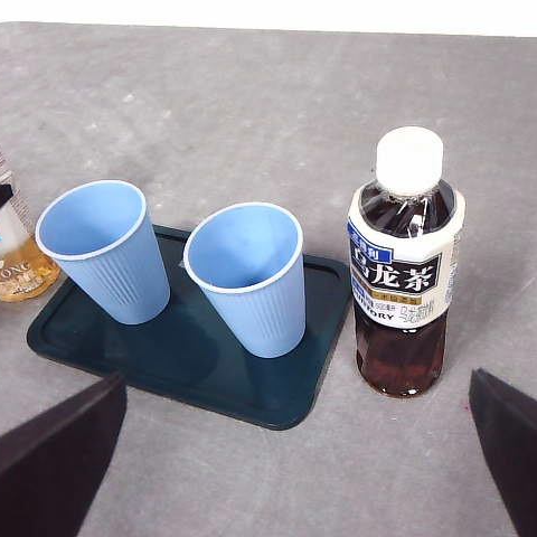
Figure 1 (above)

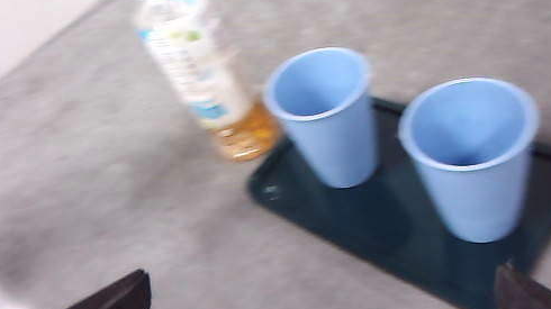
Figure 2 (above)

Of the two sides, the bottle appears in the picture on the left.
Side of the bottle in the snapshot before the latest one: right.
